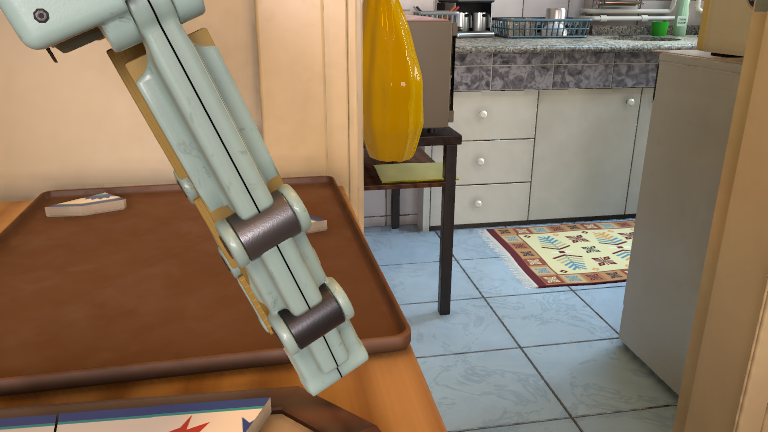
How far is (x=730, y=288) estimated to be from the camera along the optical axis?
45.18 inches

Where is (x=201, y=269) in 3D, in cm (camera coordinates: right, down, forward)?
(-16.8, 4.9, 56.9)

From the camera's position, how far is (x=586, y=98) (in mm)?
2674

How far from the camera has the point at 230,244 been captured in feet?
0.778

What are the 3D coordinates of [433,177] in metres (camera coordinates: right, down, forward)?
(0.151, -0.118, 1.895)

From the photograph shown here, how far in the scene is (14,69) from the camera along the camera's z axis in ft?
2.443

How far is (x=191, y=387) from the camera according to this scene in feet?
1.324

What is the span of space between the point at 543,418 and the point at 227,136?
147.9cm

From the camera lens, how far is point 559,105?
2.662m

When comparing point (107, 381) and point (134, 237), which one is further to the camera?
point (134, 237)

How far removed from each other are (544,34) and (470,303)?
1.545m

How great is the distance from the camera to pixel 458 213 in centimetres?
274.3

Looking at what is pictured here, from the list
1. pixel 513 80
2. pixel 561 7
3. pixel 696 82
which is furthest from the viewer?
pixel 561 7

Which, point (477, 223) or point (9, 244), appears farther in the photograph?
point (477, 223)

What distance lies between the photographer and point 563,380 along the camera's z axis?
5.529 feet

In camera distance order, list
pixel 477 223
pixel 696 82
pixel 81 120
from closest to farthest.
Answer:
pixel 81 120 < pixel 696 82 < pixel 477 223

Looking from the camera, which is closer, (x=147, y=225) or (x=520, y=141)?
(x=147, y=225)

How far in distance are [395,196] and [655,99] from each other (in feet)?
4.301

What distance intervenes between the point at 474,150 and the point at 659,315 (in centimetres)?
119.4

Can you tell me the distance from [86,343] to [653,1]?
11.235ft

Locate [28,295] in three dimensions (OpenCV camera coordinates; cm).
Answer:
(-29.7, 6.6, 51.8)

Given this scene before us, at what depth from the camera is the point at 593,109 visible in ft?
8.846

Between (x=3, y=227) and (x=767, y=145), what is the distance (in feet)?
3.712
